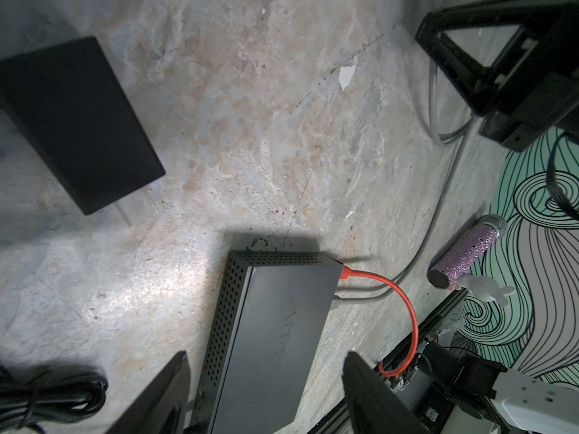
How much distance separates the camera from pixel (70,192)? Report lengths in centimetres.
8.1 centimetres
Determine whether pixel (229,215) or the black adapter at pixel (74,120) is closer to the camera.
The black adapter at pixel (74,120)
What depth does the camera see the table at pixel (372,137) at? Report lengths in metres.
0.236 metres
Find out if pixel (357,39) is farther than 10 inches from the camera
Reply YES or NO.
NO
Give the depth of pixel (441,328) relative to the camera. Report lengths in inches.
23.8 inches
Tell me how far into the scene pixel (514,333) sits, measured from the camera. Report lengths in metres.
0.686 metres
